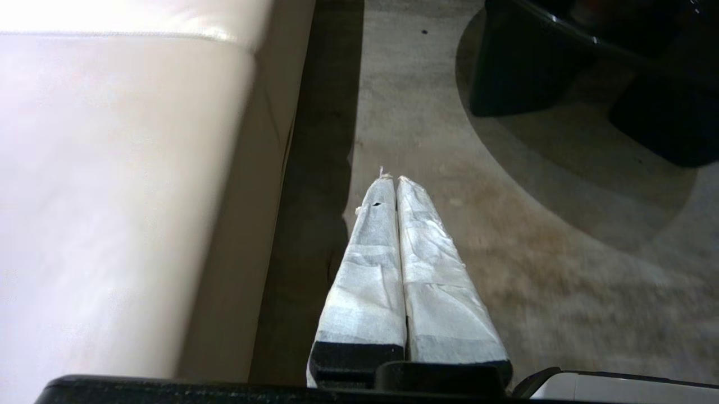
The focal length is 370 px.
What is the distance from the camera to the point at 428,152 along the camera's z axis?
2.894 ft

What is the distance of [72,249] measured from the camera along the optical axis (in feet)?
0.934

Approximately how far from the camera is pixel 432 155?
2.882ft

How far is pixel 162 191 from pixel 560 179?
0.831 meters

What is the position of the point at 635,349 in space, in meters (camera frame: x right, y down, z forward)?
(0.510, 0.259, 0.665)

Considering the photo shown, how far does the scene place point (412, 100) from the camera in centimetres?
96.7

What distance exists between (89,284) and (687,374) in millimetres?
893

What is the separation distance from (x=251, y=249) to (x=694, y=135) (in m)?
0.978

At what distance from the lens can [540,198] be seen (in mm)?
820

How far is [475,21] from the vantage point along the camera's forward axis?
3.688 feet

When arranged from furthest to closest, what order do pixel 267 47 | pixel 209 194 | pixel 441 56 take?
pixel 441 56
pixel 267 47
pixel 209 194

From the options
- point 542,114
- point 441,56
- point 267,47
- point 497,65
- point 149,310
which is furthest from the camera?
point 441,56

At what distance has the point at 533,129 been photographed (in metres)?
0.919

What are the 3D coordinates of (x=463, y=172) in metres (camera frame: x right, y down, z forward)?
(0.246, -0.086, 0.855)

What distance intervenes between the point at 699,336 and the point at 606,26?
24.05 inches

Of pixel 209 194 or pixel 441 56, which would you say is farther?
pixel 441 56

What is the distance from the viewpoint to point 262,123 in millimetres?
474

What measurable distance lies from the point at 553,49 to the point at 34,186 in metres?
0.862

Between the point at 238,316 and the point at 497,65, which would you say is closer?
the point at 238,316

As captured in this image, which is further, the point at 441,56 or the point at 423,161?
the point at 441,56

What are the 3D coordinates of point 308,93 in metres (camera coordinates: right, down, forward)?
(-0.136, -0.312, 0.978)

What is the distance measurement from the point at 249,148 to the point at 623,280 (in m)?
0.760

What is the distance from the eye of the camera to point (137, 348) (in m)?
0.254
